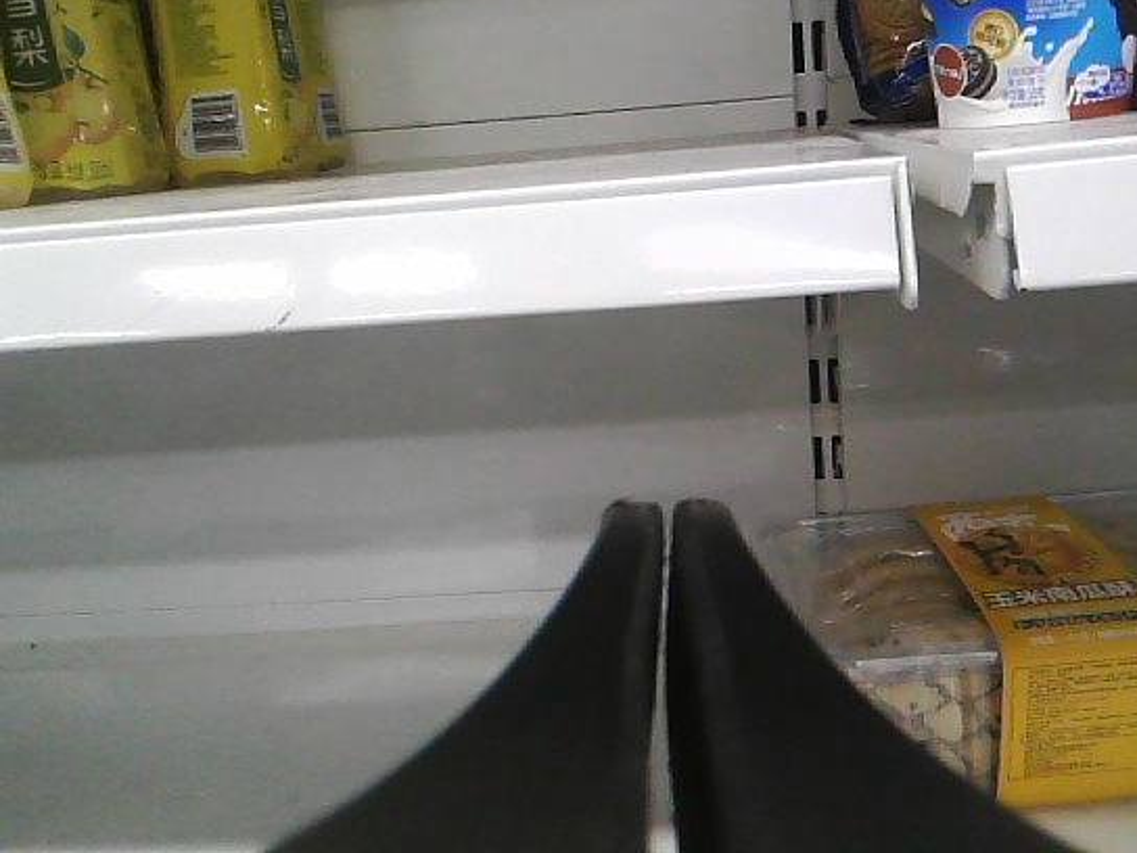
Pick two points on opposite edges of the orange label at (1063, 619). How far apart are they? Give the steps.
Actual size ≈ 15.1 cm
Edges: (1028, 498), (1115, 799)
Size in pixels = √((1115 - 1028)² + (799 - 498)²) = 313 px
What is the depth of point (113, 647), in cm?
68.7
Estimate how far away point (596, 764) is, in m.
0.067
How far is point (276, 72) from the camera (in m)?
0.502
